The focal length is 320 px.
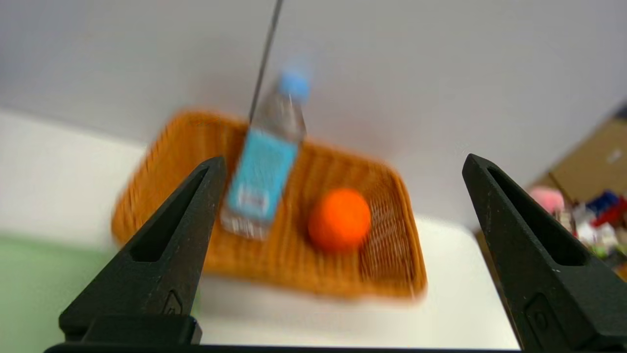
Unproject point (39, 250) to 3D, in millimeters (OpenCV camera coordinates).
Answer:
(-268, 67, 306)

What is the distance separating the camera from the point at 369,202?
0.449 meters

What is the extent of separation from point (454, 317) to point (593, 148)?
269.1 cm

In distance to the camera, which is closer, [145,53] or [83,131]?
[145,53]

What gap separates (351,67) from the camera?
0.356 meters

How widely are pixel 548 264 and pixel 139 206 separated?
0.983 ft

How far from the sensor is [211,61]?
0.352m

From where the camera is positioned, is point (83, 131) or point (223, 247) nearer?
point (223, 247)

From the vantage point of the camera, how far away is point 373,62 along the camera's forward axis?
35.2 cm

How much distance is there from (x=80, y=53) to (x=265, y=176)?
24.7 centimetres

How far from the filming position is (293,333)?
1.098ft

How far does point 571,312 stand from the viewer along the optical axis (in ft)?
0.233

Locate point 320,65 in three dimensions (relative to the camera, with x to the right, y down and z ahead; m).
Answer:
(0.004, -0.128, 0.354)

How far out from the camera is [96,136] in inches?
17.03

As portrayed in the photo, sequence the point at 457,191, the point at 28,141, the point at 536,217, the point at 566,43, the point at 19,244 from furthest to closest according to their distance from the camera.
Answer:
the point at 457,191 > the point at 28,141 > the point at 566,43 > the point at 19,244 > the point at 536,217

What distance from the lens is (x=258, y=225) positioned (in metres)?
0.352

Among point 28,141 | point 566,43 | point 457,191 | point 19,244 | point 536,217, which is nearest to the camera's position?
point 536,217

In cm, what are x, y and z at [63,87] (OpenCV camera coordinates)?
(-30.4, -11.3, 37.9)

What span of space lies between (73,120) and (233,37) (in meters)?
0.255

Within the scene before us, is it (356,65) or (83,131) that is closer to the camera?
(356,65)

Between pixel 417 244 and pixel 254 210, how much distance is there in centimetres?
18.3

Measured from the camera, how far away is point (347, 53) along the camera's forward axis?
0.344 metres
